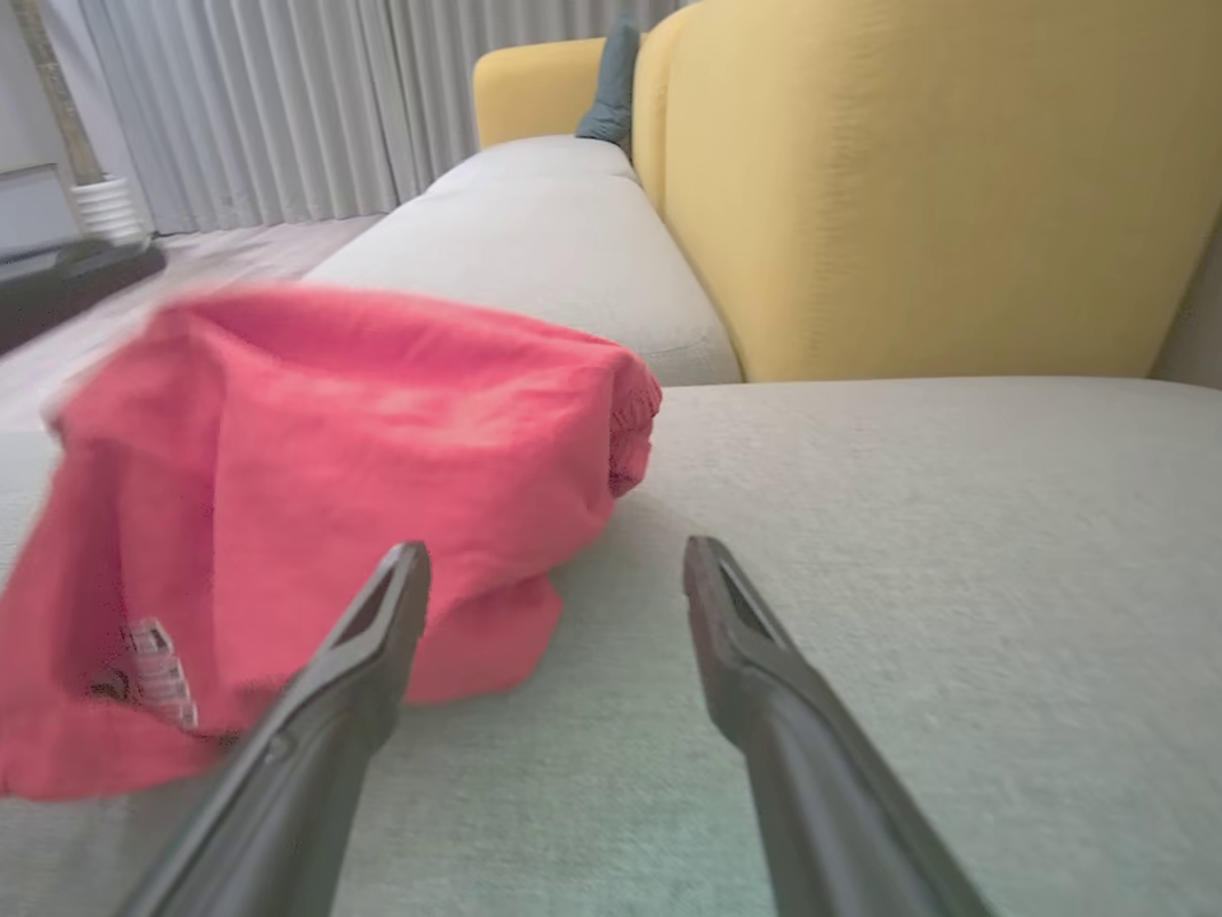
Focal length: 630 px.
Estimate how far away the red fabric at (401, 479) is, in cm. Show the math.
Actual span ≈ 19.1 cm
Edges: (5, 587), (655, 411)
Span in pixels = √((655 - 5)² + (587 - 411)²) = 673 px
Distance from the camera = focal length · actual span / span in pixels = 630 · 19.1 / 673 = 17.9 cm
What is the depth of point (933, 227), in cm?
43.6
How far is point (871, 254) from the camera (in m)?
0.455
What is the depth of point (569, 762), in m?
0.177
